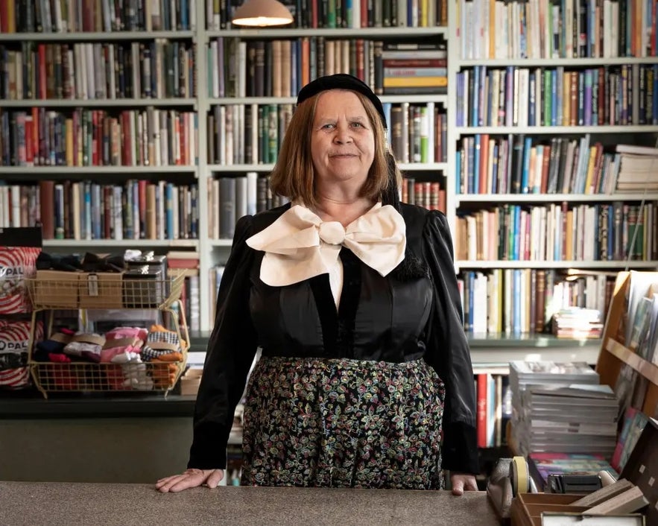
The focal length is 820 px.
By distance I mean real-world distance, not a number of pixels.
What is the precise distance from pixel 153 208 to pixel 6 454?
5.02 feet

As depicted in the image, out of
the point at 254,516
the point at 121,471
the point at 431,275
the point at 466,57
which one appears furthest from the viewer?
the point at 466,57

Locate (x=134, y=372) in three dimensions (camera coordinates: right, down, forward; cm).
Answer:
(-58, 33, 244)

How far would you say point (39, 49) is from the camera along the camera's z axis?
3.70 meters

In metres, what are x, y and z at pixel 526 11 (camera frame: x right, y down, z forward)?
(0.87, -1.11, 3.62)

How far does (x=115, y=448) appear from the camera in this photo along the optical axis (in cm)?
248

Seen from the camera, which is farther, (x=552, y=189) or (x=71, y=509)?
(x=552, y=189)

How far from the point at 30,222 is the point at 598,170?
2.60m

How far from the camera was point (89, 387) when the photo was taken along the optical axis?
2443 millimetres

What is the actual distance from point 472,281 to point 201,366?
1520 mm

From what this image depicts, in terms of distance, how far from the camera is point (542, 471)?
2447mm

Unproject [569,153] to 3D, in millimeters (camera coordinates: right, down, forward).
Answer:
(1078, -489, 3680)

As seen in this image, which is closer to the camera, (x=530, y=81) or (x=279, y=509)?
(x=279, y=509)

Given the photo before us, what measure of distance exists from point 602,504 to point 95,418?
1724 millimetres

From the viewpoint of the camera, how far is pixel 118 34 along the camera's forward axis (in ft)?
12.0

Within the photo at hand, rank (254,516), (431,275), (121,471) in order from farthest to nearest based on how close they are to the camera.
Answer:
(121,471) > (431,275) > (254,516)

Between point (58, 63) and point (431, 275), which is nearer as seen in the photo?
point (431, 275)

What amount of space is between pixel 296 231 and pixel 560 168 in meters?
2.30

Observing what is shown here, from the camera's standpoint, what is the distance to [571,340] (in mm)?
3572

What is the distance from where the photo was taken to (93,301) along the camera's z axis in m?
2.38

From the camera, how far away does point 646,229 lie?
3699 mm

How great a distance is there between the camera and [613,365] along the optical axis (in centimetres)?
278

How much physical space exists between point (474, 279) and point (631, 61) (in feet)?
3.86
